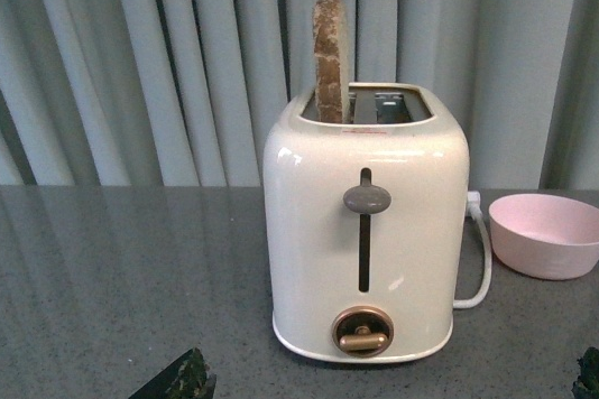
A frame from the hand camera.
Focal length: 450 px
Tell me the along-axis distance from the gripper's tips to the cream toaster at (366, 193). 0.136 m
